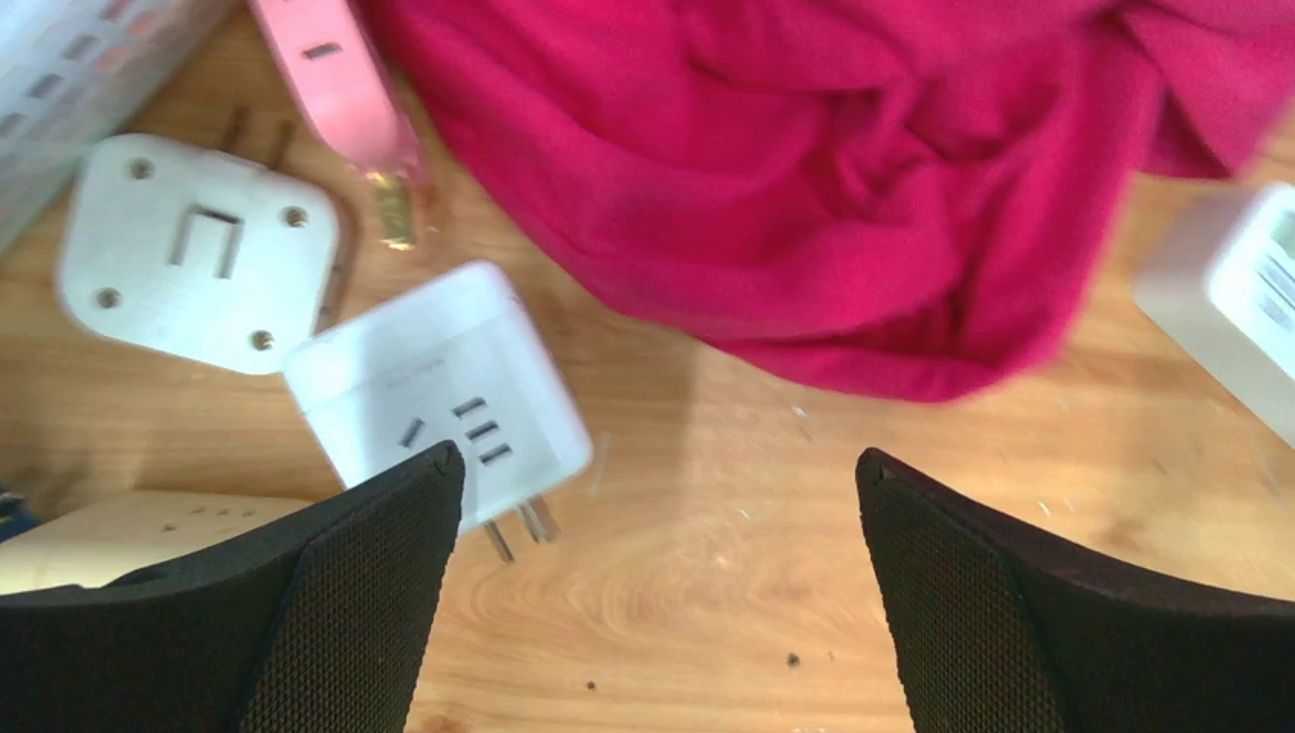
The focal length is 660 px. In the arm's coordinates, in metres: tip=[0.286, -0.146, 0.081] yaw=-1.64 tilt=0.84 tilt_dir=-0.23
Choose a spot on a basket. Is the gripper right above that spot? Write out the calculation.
Basket: pixel (92, 52)
Spot straight below the gripper: (620, 418)
Gap right in the image ~ -0.118 m
Gap up in the image ~ 0.083 m
Image right, in the arm's axes = (cos(yaw), sin(yaw)) = (cos(-1.64), sin(-1.64)) = (-0.069, -0.998)
Image up, in the arm's axes = (-sin(yaw), cos(yaw)) = (0.998, -0.069)
Move = gap right * image right + gap up * image up = -0.118 * (-0.069, -0.998) + 0.083 * (0.998, -0.069) = (0.091, 0.112) m
New position = tip + move = (0.286, -0.146) + (0.091, 0.112) = (0.377, -0.034) m
Distance to move = sqrt(0.091**2 + 0.112**2) = 0.144 m
Lined up (within 0.02 m)? 0.144 >= 0.02, so no
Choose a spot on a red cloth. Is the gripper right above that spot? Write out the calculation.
Red cloth: pixel (816, 174)
Spot straight below the gripper: (620, 418)
Gap right in the image ~ 0.058 m
Gap up in the image ~ 0.079 m
Image right, in the arm's axes = (cos(yaw), sin(yaw)) = (cos(-1.64), sin(-1.64)) = (-0.069, -0.998)
Image up, in the arm's axes = (-sin(yaw), cos(yaw)) = (0.998, -0.069)
Move = gap right * image right + gap up * image up = 0.058 * (-0.069, -0.998) + 0.079 * (0.998, -0.069) = (0.075, -0.063) m
New position = tip + move = (0.286, -0.146) + (0.075, -0.063) = (0.361, -0.209) m
Distance to move = sqrt(0.075**2 + (-0.063)**2) = 0.098 m
Lined up (within 0.02 m)? 0.098 >= 0.02, so no
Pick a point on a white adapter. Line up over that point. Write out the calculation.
White adapter: pixel (200, 248)
Spot straight below the gripper: (620, 418)
Gap right in the image ~ -0.119 m
Gap up in the image ~ 0.049 m
Image right, in the arm's axes = (cos(yaw), sin(yaw)) = (cos(-1.64), sin(-1.64)) = (-0.069, -0.998)
Image up, in the arm's axes = (-sin(yaw), cos(yaw)) = (0.998, -0.069)
Move = gap right * image right + gap up * image up = -0.119 * (-0.069, -0.998) + 0.049 * (0.998, -0.069) = (0.057, 0.115) m
New position = tip + move = (0.286, -0.146) + (0.057, 0.115) = (0.343, -0.031) m
Distance to move = sqrt(0.057**2 + 0.115**2) = 0.128 m
Lined up already (within 0.02 m)? 0.128 >= 0.02, so no
